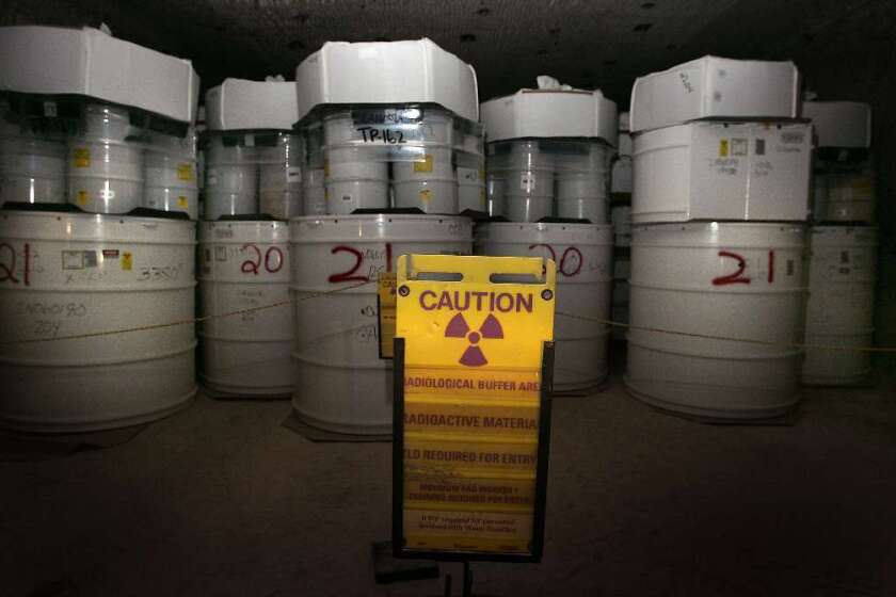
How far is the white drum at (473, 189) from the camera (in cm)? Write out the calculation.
Edge pixels: (471, 167), (473, 211)
Real size ≈ 33.7 cm
Size in the image = √((473 − 471)² + (211 − 167)²) = 44 px
Focal length ≈ 550 px
Depth = focal length × real size ÷ size in the image = 550 × 33.7 ÷ 44 = 421.2 cm
